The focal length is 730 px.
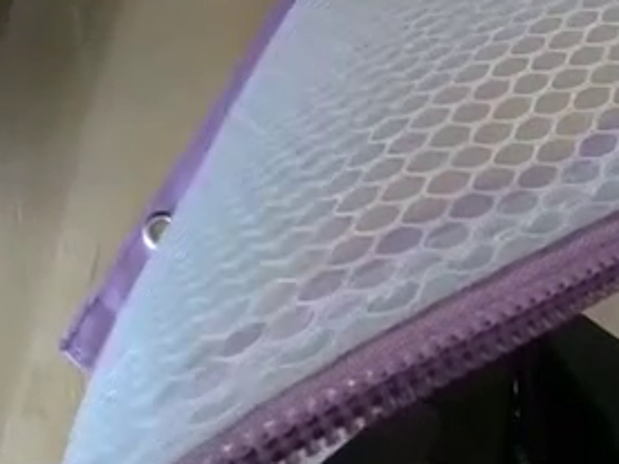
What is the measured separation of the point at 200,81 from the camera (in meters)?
0.27

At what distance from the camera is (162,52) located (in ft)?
0.91

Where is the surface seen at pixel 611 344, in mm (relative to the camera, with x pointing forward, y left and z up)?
(82, -36, -13)

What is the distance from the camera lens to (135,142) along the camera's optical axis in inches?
11.03

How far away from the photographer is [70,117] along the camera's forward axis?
28.6 cm

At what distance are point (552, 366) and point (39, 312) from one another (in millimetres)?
244

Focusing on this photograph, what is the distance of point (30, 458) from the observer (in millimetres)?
289

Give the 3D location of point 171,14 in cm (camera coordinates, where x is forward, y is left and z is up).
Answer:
(27.7, 4.9, 8.0)

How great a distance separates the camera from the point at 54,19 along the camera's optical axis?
288 mm

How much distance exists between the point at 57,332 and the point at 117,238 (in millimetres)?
41

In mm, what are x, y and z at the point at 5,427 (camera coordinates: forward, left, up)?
(292, 108, -71)

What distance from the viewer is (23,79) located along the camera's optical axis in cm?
29.1

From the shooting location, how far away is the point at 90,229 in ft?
0.93

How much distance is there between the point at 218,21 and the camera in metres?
0.27
